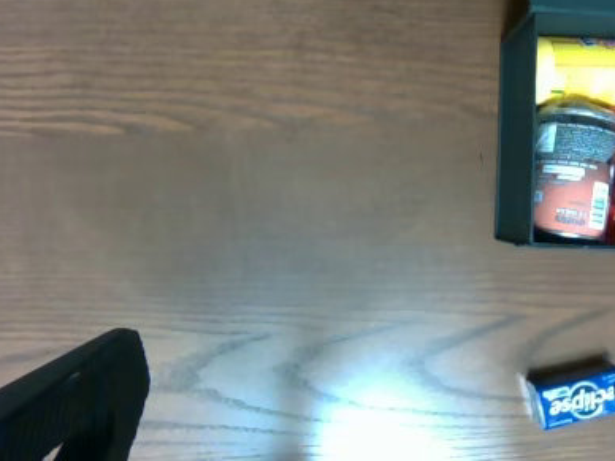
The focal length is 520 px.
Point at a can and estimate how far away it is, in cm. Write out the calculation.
Location: (576, 122)
Endpoints: (561, 234), (582, 98)
Apparent size = sqrt((582 - 561)^2 + (234 - 98)^2) = 138 px
Physical size ≈ 11.1 cm
Depth = focal length * physical size / apparent size = 520 * 11.1 / 138 = 41.8 cm
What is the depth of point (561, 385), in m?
0.438
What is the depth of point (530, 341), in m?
0.462
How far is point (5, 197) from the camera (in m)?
0.443
